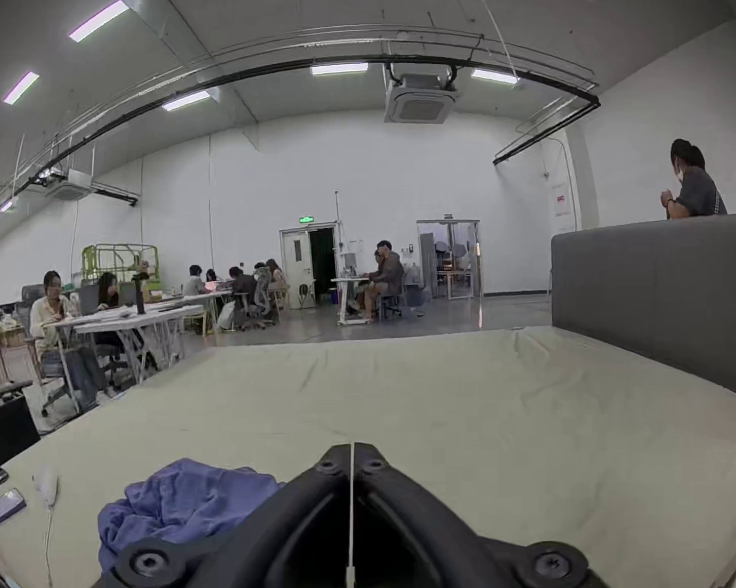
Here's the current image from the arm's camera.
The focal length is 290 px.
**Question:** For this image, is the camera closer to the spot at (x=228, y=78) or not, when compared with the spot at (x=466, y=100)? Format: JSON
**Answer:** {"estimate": true}

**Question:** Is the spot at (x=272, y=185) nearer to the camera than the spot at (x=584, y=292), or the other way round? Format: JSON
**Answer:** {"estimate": "spot at (x=584, y=292)"}

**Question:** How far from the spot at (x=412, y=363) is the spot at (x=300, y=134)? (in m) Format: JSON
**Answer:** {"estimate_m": 7.59}

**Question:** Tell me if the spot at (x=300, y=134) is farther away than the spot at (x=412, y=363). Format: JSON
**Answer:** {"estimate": true}

